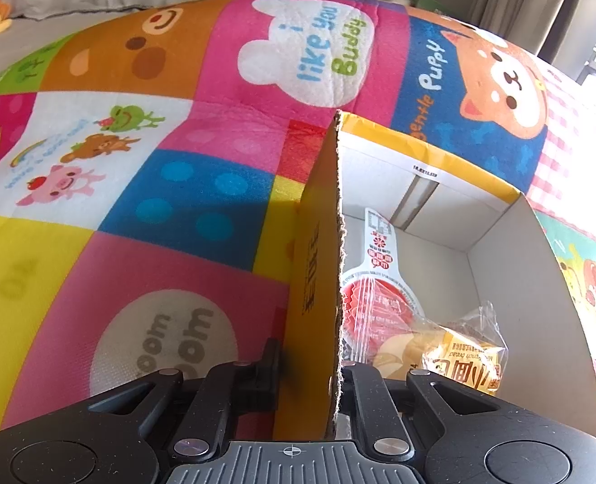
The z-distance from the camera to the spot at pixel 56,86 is 28 centimetres.
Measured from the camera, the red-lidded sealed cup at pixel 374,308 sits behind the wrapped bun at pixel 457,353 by 5 centimetres.
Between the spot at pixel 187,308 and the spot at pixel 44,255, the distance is 10 centimetres.
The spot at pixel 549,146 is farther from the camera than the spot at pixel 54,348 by 20 centimetres.
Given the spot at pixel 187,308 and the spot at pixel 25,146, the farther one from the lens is the spot at pixel 25,146.
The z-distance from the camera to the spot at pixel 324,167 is 16 centimetres.
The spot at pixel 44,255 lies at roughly 16 centimetres from the camera.
